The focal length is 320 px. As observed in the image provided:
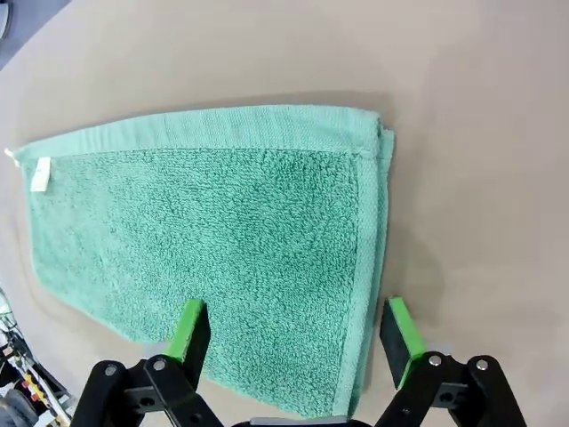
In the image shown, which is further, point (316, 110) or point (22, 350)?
point (22, 350)

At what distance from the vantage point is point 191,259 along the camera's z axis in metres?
0.180

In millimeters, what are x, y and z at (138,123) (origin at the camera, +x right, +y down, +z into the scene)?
(-88, -56, 173)

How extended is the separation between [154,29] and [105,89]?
5.9cm

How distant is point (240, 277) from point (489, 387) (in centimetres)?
12.9

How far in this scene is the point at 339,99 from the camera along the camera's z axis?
12.5cm

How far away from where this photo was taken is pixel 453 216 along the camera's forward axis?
119 mm

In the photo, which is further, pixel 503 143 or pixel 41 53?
pixel 41 53

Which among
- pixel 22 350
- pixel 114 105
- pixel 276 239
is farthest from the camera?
pixel 22 350

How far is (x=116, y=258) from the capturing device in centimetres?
21.4

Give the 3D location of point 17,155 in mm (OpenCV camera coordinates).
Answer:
(-293, -68, 259)

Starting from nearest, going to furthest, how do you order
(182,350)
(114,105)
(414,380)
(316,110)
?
(414,380)
(182,350)
(316,110)
(114,105)

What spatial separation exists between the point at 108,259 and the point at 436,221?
22.3cm

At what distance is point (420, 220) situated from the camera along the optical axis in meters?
0.126

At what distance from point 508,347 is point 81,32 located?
338 millimetres

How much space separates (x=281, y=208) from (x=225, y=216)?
0.033m

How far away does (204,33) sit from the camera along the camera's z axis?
0.141m

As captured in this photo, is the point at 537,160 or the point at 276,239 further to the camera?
the point at 276,239

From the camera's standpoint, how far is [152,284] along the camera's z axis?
20.2 centimetres

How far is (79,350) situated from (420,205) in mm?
444

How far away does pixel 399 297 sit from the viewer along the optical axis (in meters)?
0.139

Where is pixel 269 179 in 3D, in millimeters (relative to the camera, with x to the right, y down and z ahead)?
(-7, -17, 143)

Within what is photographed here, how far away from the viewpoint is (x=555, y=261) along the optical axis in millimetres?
103
